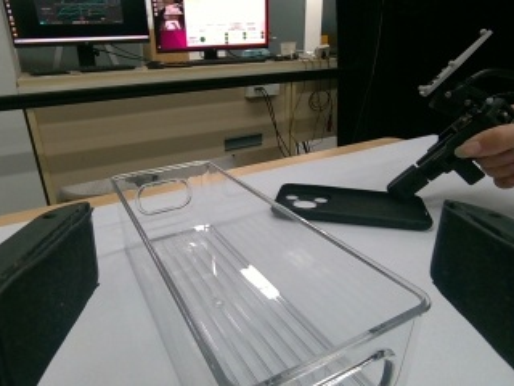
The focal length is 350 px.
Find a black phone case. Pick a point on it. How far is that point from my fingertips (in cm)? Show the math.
Where the fingertips would meet: pixel (255, 215), depth ≈ 11.4 cm
Black phone case: pixel (331, 205), depth ≈ 41.2 cm
Forward = object depth − fingertip depth = 41.2 − 11.4 = 29.8 cm
Right of the fingertips ≈ 11.5 cm
Down from the fingertips ≈ 0.7 cm
Distance = √(forward² + right² + down²) = √(29.8² + 11.5² + 0.7²) = 31.9 cm
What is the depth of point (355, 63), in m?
1.469
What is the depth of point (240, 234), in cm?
31.5
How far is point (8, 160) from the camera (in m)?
1.265
